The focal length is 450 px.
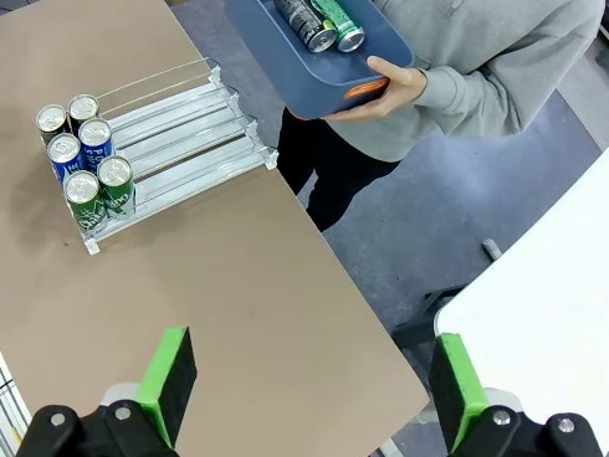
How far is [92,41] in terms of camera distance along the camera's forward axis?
83.9 centimetres

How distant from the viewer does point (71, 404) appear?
0.590 metres

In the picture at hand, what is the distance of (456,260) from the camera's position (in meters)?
1.975

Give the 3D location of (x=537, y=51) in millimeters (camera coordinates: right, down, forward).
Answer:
(348, -262, 567)

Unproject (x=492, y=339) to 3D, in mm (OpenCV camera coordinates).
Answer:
(385, 229, 843)

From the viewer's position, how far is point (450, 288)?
1771 mm

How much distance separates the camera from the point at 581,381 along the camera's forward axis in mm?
873

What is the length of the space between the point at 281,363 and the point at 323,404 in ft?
0.326

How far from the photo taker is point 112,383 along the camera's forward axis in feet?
2.043

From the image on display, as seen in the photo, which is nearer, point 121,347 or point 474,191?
point 121,347

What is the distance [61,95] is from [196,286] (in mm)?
477

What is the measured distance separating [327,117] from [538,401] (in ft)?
2.424

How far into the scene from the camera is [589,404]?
2.812ft

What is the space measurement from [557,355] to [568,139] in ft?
7.618

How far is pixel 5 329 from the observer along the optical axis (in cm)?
59.6

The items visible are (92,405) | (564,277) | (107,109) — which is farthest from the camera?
(564,277)

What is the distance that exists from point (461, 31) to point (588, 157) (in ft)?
8.879

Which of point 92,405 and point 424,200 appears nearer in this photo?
point 92,405

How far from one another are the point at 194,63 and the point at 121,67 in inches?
6.18

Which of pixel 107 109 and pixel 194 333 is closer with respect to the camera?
pixel 194 333

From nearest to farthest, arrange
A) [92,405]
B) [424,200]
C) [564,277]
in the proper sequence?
[92,405] → [564,277] → [424,200]

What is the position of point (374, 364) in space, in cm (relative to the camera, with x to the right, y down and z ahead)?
(12.3, 23.9, 75.4)

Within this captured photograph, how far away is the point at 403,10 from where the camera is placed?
24.93 inches
